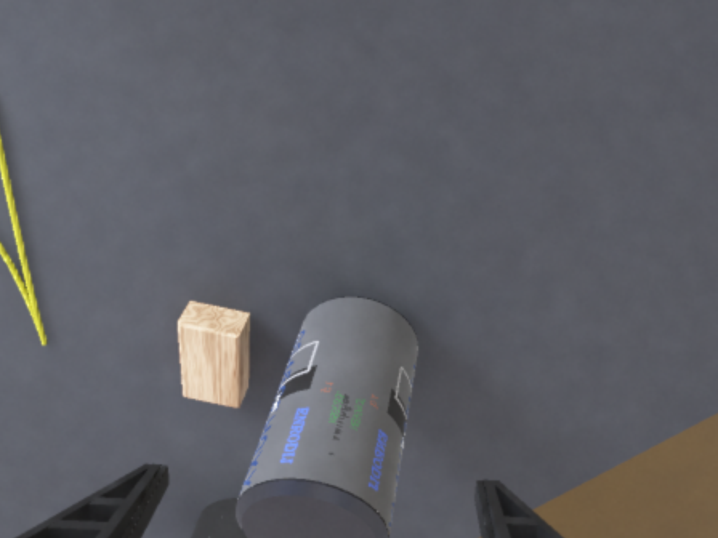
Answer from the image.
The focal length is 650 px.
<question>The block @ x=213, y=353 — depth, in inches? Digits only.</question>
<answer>14.5</answer>
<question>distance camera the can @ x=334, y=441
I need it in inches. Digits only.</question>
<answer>10.8</answer>
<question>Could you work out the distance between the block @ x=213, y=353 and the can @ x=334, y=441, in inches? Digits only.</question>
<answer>4.7</answer>
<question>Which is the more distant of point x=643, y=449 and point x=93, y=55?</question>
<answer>point x=643, y=449</answer>
